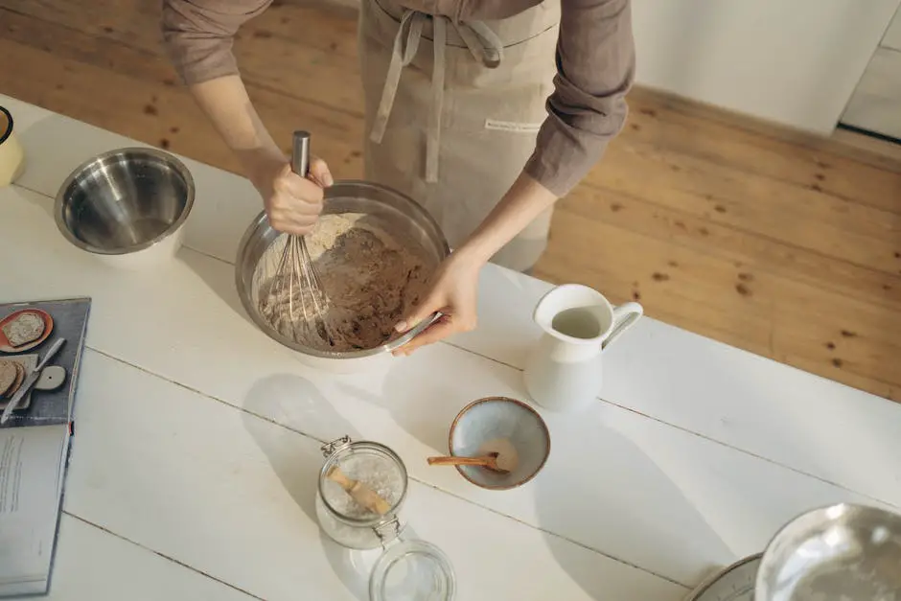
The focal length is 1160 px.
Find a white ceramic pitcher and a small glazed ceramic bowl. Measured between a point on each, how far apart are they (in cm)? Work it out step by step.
White ceramic pitcher: pixel (573, 345), depth ≈ 125.5 cm
Small glazed ceramic bowl: pixel (504, 430), depth ≈ 131.7 cm
Gap across the image ≈ 12.2 cm
Depth gap = 131.7 - 125.5 = 6.2 cm
Distance = sqrt(gap across the image^2 + depth gap^2) = sqrt(12.2^2 + 6.2^2) = 13.7 cm
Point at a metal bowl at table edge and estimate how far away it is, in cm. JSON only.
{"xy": [342, 203], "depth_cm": 140.1}
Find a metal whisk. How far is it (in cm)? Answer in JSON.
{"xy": [302, 271], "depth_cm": 136.2}
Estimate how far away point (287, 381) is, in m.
1.355
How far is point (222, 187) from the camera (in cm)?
153.2
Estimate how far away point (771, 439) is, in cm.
132.7
